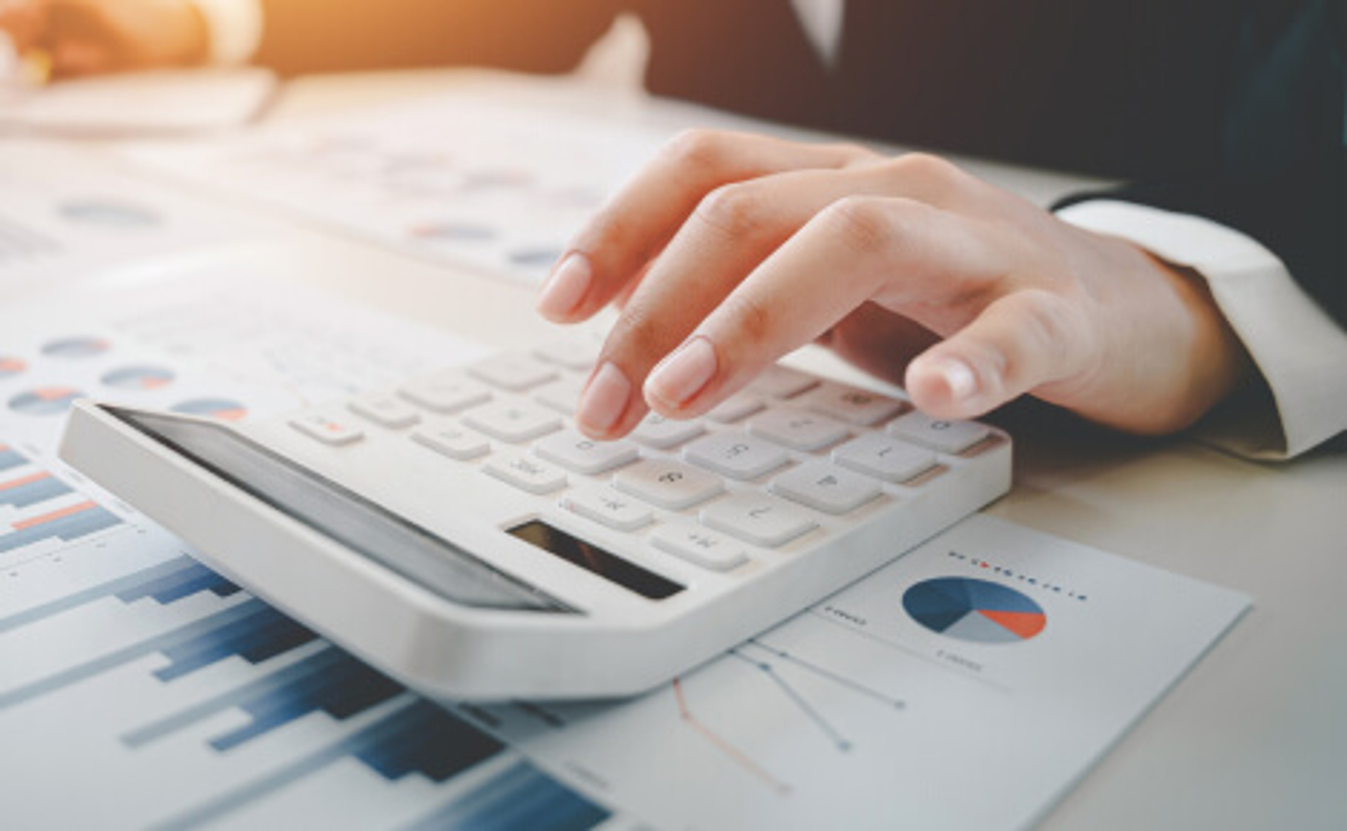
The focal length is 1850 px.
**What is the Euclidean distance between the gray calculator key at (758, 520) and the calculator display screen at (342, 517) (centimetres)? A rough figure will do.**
8

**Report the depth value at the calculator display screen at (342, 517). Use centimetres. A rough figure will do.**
33

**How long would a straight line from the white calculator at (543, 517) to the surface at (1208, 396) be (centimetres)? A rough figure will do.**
17

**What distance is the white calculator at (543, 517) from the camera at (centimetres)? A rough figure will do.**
35

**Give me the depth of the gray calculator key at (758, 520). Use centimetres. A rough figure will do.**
35

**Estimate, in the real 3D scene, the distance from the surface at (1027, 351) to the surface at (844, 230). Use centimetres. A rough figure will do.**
4

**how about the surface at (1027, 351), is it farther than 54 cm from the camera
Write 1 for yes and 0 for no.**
0

